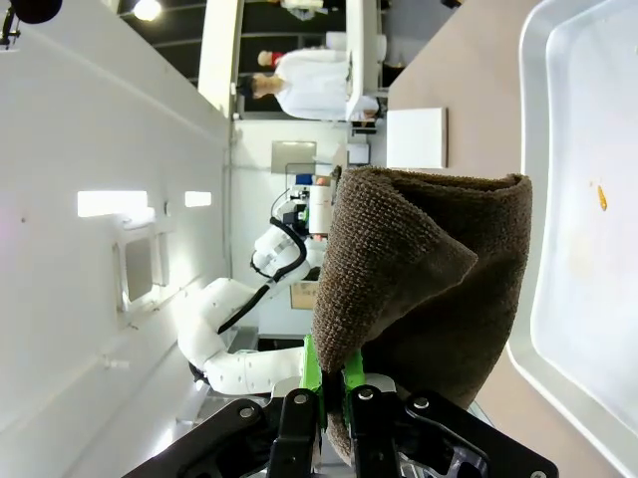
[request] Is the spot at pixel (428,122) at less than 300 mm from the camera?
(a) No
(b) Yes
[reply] (a) No
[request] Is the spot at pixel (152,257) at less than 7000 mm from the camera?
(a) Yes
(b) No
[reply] (a) Yes
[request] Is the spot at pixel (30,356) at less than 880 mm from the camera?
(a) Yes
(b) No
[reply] (b) No
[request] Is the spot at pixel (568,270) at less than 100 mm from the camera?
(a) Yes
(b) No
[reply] (b) No
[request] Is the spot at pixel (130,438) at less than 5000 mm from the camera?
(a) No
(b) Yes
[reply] (b) Yes
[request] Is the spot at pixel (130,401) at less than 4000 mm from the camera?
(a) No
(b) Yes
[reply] (b) Yes
